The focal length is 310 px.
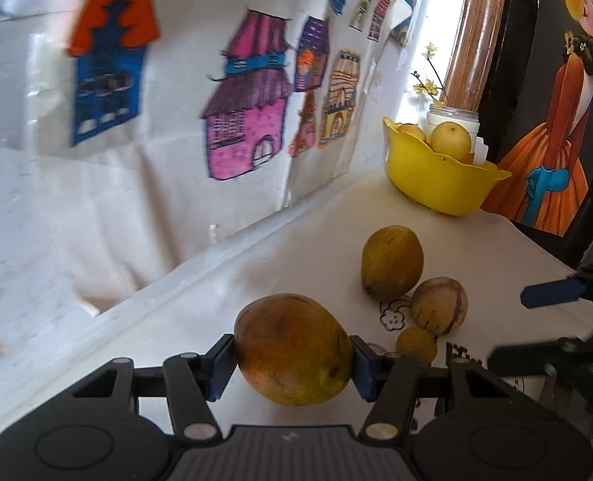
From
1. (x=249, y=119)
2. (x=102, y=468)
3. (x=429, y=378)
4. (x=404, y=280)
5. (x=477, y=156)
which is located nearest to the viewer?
(x=102, y=468)

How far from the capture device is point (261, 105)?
19.3 cm

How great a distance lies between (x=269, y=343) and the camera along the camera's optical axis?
117 mm

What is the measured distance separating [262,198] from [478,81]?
497 millimetres

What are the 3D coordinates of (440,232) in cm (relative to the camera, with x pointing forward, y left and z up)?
(38.7, -19.4, 1.3)

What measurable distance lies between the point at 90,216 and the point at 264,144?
134 millimetres

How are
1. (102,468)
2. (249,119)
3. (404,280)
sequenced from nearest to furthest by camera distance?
(102,468), (249,119), (404,280)

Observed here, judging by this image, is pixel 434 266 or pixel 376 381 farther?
pixel 434 266

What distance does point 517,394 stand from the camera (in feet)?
0.20

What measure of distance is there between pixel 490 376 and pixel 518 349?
0.08 metres

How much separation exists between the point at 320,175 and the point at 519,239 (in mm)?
412

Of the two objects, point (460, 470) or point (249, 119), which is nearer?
point (460, 470)

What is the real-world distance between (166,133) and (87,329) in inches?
4.65

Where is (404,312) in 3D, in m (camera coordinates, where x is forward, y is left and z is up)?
(0.241, -0.090, -0.059)

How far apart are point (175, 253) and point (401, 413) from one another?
0.14 meters

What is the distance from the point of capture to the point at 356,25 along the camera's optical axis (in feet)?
0.82

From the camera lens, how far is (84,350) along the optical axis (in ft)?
0.46

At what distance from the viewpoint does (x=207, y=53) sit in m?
0.14

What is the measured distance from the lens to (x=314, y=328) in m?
0.12

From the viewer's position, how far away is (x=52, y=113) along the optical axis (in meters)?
0.09

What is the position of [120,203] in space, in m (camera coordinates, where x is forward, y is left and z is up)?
(0.127, 0.082, 0.019)

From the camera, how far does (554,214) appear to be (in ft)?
2.76
